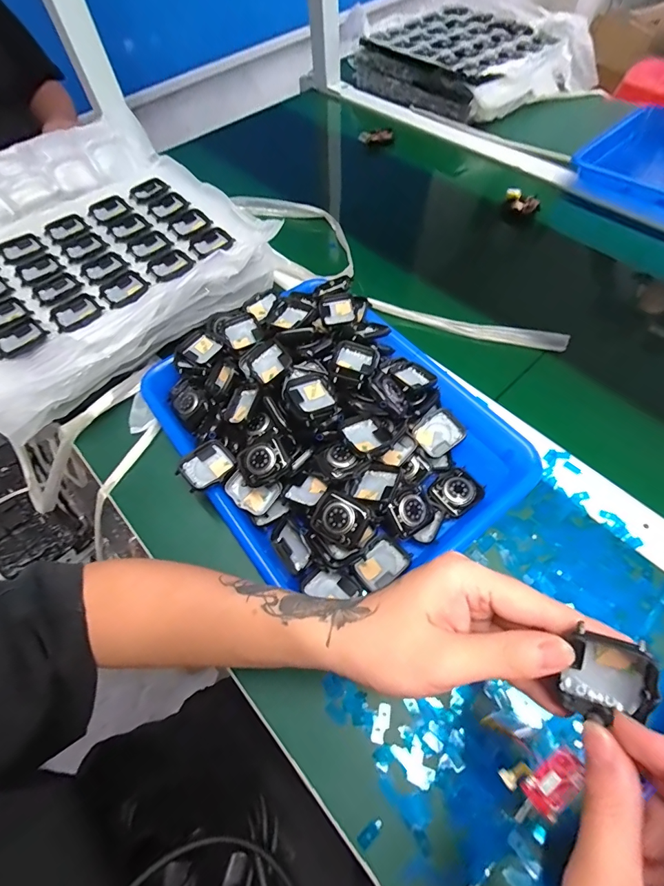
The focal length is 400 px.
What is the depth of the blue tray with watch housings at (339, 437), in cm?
37.0
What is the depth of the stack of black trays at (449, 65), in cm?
75.3
